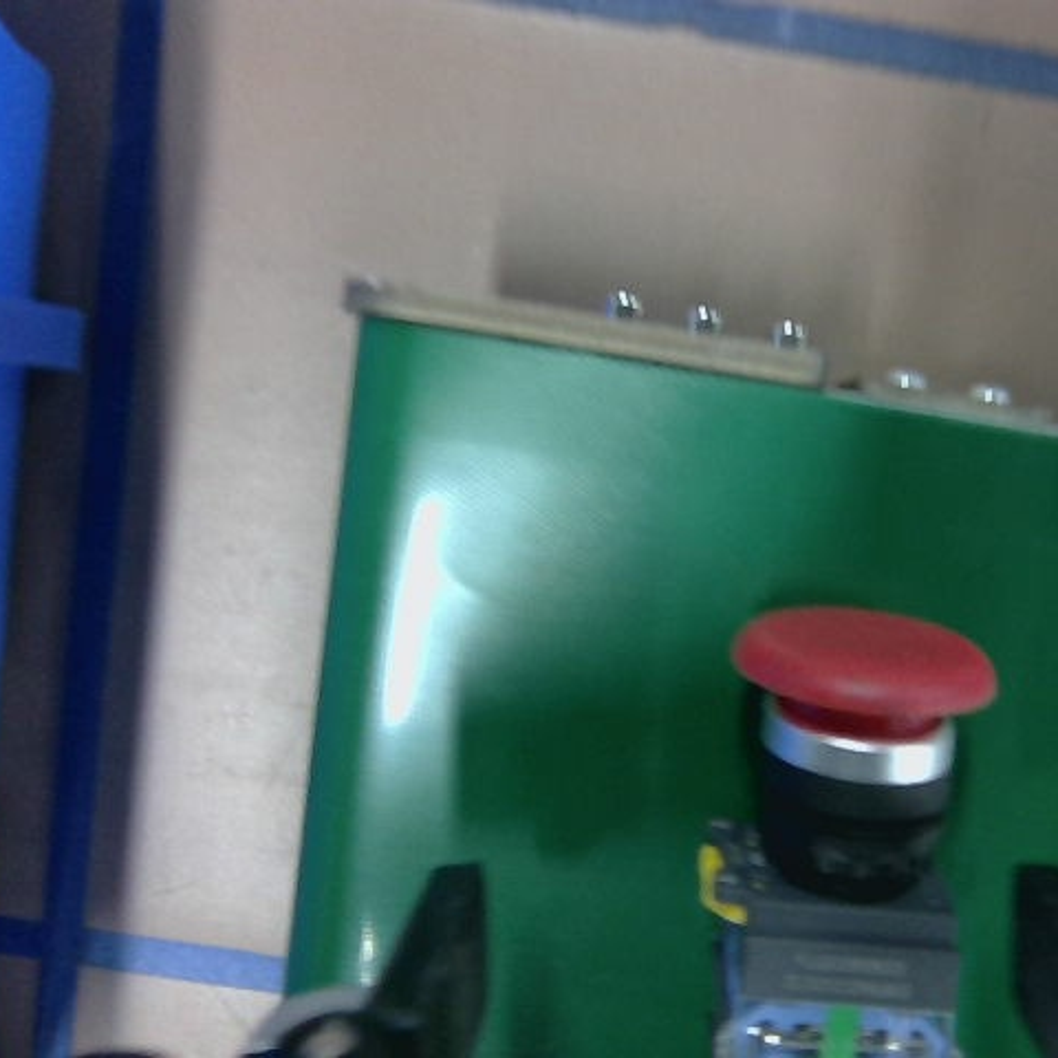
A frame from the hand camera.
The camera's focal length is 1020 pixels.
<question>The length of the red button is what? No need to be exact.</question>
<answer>About 4 centimeters.</answer>
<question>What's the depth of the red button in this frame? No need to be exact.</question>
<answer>About 16 centimeters.</answer>
